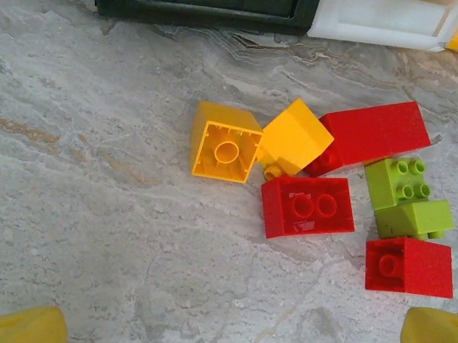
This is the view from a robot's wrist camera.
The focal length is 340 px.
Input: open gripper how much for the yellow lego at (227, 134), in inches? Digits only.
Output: 1.4
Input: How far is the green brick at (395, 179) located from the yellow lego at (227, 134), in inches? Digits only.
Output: 4.7
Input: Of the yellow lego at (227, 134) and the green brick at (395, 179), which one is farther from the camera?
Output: green brick
